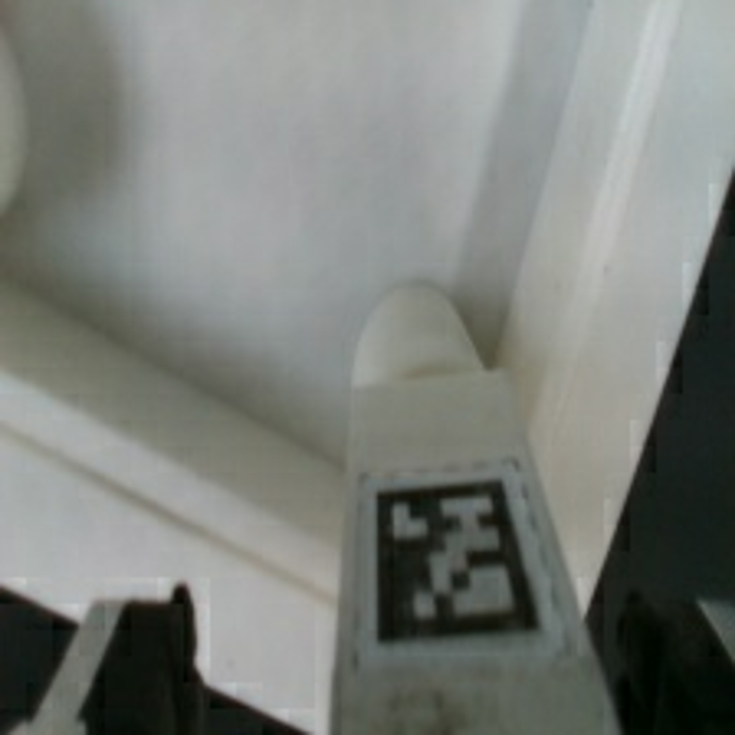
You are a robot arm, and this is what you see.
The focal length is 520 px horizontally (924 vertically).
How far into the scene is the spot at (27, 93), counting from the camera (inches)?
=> 4.8 inches
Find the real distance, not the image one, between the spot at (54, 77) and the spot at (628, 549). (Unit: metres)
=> 0.172 metres
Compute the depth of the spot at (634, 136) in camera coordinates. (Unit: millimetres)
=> 108 millimetres
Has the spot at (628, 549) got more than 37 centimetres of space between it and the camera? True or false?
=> false
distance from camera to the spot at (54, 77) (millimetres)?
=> 121 millimetres
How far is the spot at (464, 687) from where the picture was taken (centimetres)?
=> 6.2 centimetres
